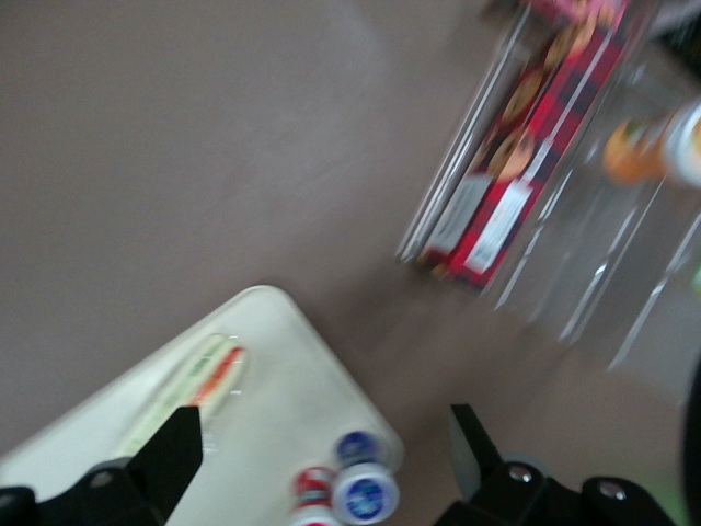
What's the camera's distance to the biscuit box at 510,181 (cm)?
34
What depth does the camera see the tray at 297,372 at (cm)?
46
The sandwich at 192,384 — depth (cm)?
44
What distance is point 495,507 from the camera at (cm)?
8
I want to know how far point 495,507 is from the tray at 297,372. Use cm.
39
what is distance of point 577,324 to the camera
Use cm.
48
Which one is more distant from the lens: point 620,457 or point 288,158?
point 620,457
